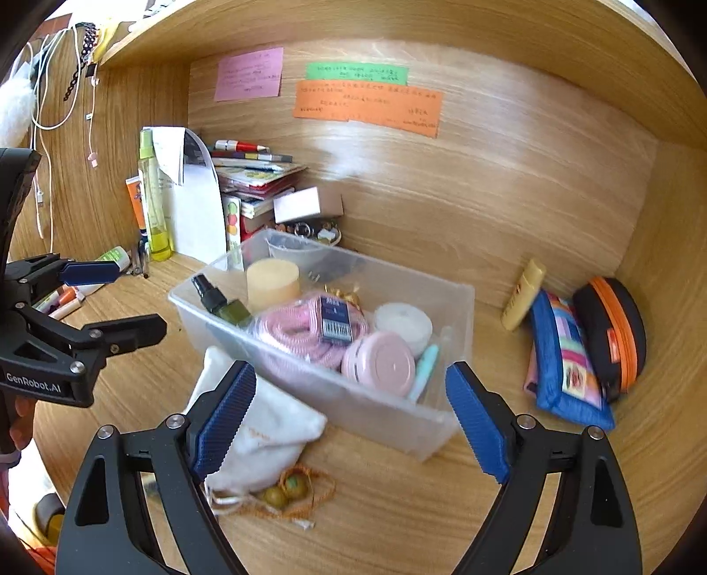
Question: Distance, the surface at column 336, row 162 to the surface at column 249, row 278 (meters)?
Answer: 0.217 metres

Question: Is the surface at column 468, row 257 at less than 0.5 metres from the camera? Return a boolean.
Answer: true

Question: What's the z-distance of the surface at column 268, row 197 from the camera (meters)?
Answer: 0.341 metres

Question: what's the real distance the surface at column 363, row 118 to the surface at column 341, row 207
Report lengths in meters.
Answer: 0.134 metres

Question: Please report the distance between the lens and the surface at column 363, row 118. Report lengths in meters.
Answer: 0.309 metres

